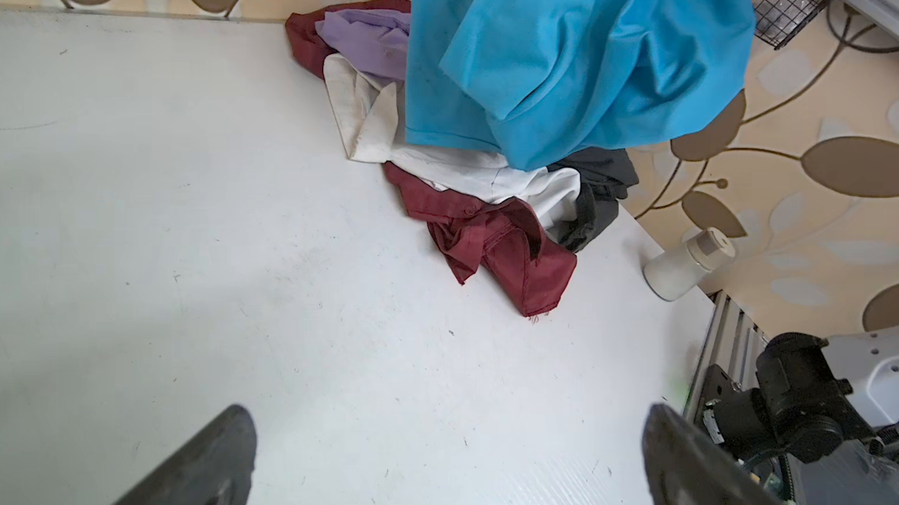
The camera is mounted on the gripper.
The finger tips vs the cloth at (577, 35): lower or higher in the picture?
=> lower
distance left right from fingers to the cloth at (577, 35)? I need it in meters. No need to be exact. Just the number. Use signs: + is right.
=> 0.11
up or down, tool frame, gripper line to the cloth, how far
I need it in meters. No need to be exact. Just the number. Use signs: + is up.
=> 0.06
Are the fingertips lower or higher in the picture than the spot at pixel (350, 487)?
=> higher
